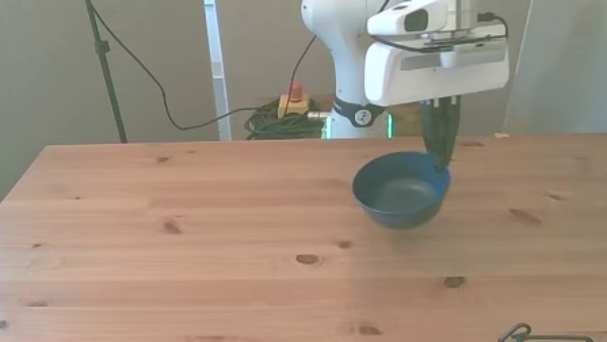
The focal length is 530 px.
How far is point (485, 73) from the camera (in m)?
0.677
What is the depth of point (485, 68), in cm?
67.6
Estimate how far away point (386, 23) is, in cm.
61.2
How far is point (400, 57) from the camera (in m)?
0.623
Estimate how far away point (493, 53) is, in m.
0.678
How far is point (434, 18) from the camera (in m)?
0.608
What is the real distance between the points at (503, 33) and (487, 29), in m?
0.020
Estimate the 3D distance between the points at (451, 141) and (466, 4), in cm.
17.1
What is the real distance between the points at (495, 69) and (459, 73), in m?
0.056
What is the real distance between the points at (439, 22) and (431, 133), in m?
0.141
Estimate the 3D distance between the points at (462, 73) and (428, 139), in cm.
9.0
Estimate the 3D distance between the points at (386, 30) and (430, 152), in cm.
17.8
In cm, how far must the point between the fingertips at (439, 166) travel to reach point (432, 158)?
1.6
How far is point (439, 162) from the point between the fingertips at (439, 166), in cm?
1.7
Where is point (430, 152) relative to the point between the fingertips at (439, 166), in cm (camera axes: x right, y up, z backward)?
-1.4, 1.8, 0.5
